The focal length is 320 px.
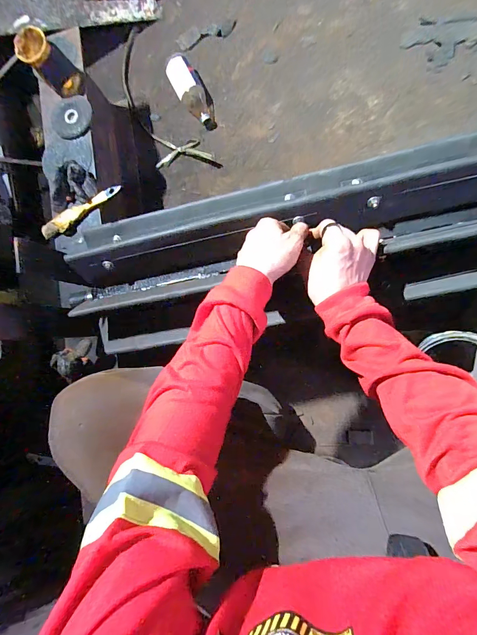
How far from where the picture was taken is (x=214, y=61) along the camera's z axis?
818 mm

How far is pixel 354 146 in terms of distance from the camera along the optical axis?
2.475 feet

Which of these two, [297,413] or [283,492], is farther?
[297,413]

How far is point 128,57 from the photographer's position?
84.1cm

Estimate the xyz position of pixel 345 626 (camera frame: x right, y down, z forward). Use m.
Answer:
(0.073, 0.210, 0.217)

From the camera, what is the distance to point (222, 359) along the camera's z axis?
12.39 inches

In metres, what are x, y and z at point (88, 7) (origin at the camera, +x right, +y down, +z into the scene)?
(-0.370, -0.764, 0.789)

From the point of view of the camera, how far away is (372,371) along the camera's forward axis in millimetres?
345

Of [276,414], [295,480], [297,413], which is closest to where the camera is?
[295,480]

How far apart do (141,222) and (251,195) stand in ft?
0.60

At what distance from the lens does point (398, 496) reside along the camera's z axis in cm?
35.7

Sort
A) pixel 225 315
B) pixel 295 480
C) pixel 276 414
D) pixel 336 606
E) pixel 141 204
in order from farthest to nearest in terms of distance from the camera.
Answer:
pixel 141 204, pixel 276 414, pixel 295 480, pixel 225 315, pixel 336 606

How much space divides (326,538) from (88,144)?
2.432ft

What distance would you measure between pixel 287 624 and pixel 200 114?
3.046 feet

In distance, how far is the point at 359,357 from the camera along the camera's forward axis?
35.5 cm

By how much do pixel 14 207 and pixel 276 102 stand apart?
0.71 metres

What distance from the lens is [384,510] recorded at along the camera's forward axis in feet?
1.14

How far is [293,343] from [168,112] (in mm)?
671

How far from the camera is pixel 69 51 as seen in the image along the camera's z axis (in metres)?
0.62

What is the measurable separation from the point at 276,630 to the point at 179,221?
47.4 centimetres

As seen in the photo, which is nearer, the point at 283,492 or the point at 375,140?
the point at 283,492

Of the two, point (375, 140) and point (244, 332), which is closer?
point (244, 332)

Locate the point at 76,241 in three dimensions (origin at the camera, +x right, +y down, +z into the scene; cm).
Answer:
(-31.0, -14.5, 61.0)
